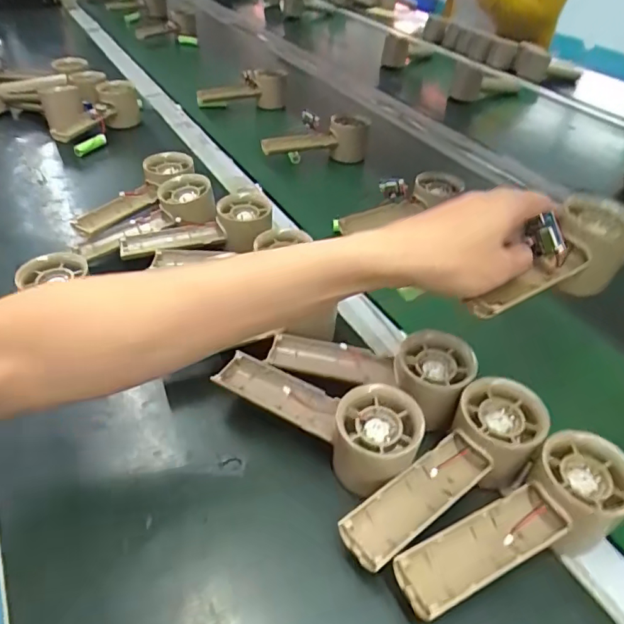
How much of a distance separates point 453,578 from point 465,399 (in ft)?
0.368

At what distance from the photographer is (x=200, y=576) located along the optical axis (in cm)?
30.5

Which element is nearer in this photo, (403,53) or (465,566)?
(465,566)

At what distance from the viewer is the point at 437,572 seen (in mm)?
282

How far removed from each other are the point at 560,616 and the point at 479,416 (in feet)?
0.404

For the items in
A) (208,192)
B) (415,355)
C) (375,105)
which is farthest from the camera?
(375,105)

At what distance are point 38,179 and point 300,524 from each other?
0.606m

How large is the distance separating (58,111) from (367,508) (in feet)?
2.490

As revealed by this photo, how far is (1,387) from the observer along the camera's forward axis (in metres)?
0.260

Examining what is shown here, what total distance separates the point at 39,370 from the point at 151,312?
0.066 m

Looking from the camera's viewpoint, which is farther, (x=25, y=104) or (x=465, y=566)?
(x=25, y=104)

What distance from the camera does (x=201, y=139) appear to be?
2.556ft

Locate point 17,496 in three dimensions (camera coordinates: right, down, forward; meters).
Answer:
(-0.203, 0.127, 0.345)

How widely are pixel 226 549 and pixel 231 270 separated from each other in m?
0.178

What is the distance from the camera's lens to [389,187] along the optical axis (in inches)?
23.59

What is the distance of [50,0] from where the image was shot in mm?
1323

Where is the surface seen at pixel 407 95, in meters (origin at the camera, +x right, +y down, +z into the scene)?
(0.245, -0.558, 1.287)

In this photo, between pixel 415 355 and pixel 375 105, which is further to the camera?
pixel 375 105

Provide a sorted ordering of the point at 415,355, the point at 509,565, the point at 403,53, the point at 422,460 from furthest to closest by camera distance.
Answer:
1. the point at 403,53
2. the point at 415,355
3. the point at 422,460
4. the point at 509,565

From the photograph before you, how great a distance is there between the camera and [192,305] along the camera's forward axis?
0.920ft

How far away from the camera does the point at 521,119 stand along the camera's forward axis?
110.8 centimetres

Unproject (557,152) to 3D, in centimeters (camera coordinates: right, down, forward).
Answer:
(57.9, -37.7, 118.1)

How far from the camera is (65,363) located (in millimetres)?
272
